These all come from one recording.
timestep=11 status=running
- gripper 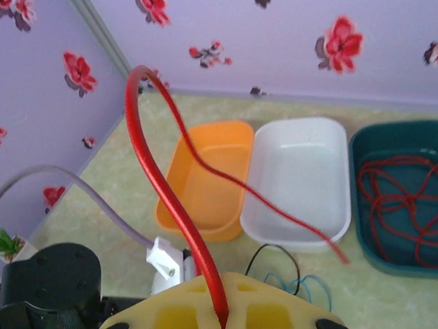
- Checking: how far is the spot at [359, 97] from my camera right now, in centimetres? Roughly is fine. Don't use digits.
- sixty-four centimetres
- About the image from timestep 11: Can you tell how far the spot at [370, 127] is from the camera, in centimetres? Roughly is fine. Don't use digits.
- fifty centimetres
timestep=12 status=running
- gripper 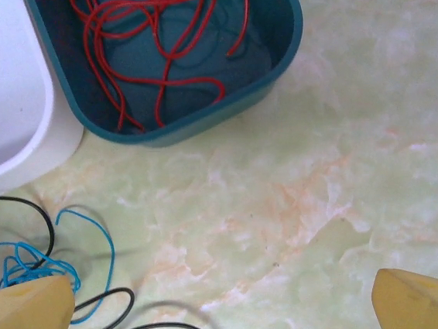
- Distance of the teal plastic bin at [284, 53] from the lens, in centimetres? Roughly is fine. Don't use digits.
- twenty centimetres
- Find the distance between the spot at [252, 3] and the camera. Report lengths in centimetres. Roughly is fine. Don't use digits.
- twenty-five centimetres
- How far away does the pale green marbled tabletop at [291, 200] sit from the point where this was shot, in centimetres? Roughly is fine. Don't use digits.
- twenty-four centimetres
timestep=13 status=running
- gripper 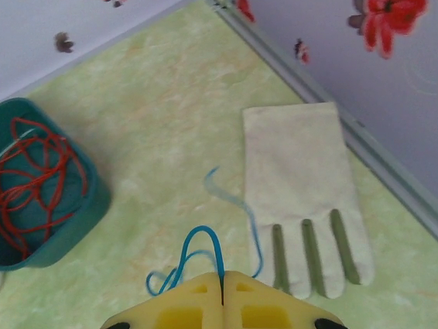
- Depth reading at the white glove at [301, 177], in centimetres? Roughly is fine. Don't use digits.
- thirty-eight centimetres
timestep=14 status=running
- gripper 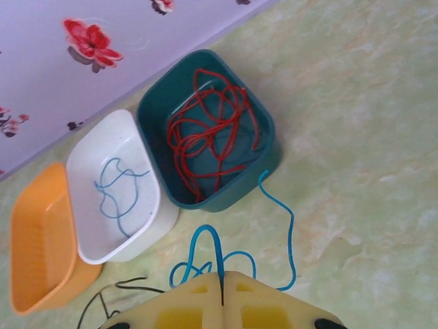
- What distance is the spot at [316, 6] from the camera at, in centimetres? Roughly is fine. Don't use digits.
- forty-seven centimetres
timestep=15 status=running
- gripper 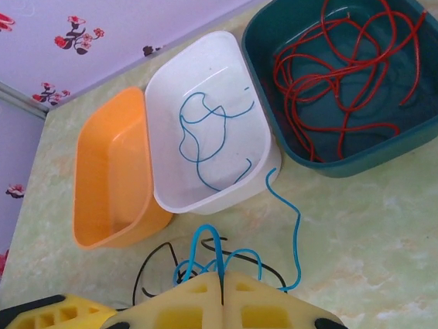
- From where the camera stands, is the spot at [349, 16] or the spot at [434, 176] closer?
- the spot at [434, 176]
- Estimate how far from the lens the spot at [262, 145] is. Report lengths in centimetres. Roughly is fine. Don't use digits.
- thirty-nine centimetres
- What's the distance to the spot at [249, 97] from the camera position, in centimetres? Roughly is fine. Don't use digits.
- forty-three centimetres
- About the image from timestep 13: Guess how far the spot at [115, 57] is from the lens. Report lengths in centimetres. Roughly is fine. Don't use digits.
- fifty-four centimetres
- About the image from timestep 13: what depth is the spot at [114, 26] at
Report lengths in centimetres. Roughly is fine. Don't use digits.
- fifty-seven centimetres
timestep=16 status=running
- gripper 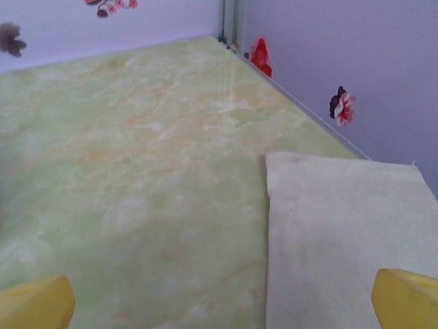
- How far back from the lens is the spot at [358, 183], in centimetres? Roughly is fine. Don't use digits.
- twenty-four centimetres
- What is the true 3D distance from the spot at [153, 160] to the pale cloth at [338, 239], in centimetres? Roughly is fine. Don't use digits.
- sixteen centimetres
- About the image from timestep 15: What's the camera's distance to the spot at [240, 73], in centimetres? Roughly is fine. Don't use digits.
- forty-five centimetres
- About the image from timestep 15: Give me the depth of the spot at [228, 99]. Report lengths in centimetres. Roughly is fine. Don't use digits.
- forty-five centimetres
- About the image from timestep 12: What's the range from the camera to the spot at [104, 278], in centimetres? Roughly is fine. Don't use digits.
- twenty-four centimetres
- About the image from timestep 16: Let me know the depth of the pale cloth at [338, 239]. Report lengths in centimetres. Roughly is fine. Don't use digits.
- twenty centimetres
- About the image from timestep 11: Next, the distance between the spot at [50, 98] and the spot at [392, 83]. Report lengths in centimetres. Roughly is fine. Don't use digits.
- seventy-seven centimetres
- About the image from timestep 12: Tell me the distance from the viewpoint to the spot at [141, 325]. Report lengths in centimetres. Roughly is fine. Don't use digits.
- twenty-three centimetres
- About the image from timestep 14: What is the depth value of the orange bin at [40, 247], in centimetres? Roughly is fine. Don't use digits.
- fifty-six centimetres
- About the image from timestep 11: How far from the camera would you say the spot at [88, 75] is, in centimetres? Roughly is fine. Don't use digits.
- eighty-two centimetres
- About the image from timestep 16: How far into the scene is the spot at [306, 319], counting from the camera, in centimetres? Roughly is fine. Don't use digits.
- sixteen centimetres
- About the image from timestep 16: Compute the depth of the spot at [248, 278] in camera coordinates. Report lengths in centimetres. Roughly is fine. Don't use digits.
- nineteen centimetres
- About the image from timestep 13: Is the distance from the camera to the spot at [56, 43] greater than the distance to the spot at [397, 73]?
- yes
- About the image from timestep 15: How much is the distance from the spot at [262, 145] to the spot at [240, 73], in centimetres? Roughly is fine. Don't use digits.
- thirteen centimetres
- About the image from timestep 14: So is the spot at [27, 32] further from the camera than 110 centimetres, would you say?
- no
